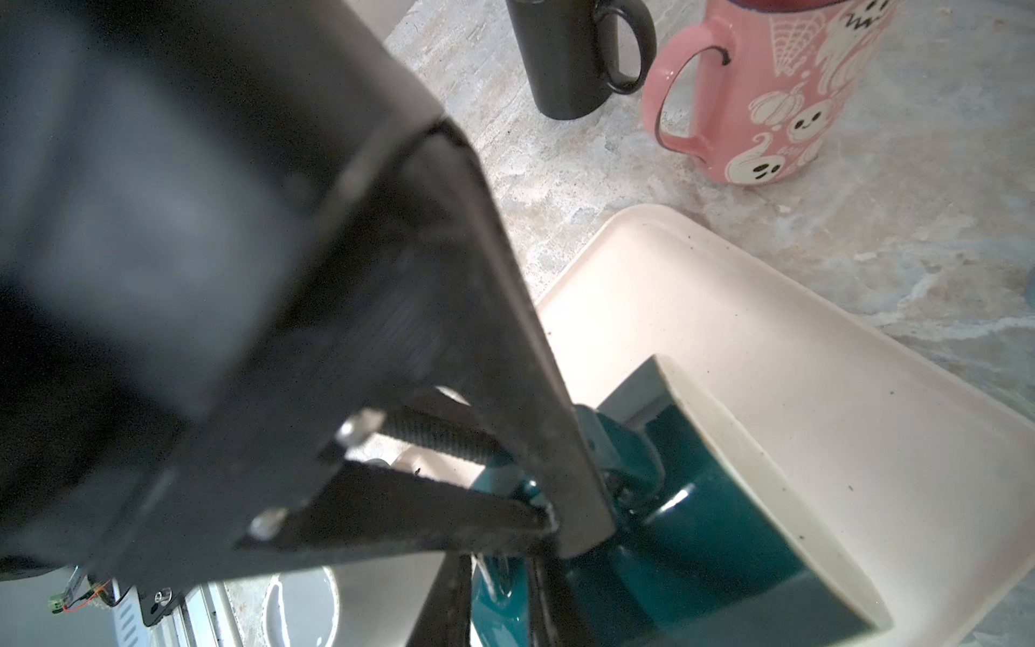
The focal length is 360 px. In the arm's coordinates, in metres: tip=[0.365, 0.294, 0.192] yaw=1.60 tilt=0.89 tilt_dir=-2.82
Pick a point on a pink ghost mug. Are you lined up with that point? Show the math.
Pink ghost mug: at (785, 52)
Going straight down, the gripper lands at: (503, 550)
Offset right in the picture ≈ 0.126 m
Offset up in the picture ≈ 0.202 m
Picture right, in the arm's axes = (cos(yaw), sin(yaw)) = (cos(1.60), sin(1.60)) = (-0.029, 1.000)
Picture up, in the arm's axes = (-sin(yaw), cos(yaw)) = (-1.000, -0.029)
Move = offset right × picture right + offset up × picture up = 0.126 × (-0.029, 1.000) + 0.202 × (-1.000, -0.029) = (-0.206, 0.120) m
Target = tip + move = (0.365, 0.294) + (-0.206, 0.120) = (0.159, 0.414) m
Distance to move = √((-0.206)² + 0.120²) = 0.238 m
Lined up (within 0.02 m)? 0.238 ≥ 0.02, so no
